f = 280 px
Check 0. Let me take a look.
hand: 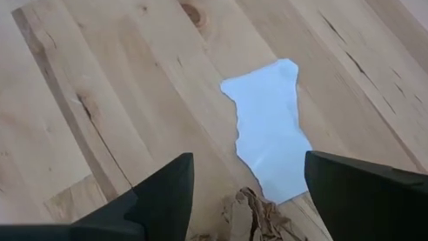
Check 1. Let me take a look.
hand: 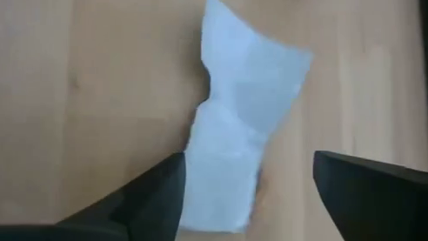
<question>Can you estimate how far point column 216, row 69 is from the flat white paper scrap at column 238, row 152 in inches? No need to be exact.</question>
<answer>~2 inches</answer>
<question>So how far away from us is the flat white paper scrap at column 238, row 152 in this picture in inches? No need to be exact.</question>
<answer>~6 inches</answer>
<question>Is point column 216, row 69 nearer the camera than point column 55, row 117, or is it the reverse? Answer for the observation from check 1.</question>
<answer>Point column 55, row 117</answer>
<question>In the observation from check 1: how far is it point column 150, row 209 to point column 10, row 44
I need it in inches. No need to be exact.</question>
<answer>~3 inches</answer>
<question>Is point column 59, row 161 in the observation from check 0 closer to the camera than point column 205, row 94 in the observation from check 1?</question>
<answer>No</answer>
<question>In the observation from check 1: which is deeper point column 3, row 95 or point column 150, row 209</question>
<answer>Point column 3, row 95</answer>
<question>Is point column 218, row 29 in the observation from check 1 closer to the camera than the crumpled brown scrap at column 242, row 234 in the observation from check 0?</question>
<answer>Yes</answer>
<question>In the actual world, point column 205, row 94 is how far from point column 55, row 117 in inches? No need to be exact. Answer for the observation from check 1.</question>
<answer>~3 inches</answer>
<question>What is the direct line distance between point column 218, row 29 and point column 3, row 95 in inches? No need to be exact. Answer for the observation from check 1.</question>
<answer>~4 inches</answer>
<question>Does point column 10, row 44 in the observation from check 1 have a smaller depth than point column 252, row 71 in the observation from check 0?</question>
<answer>Yes</answer>
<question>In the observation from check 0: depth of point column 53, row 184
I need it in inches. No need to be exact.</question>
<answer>~9 inches</answer>
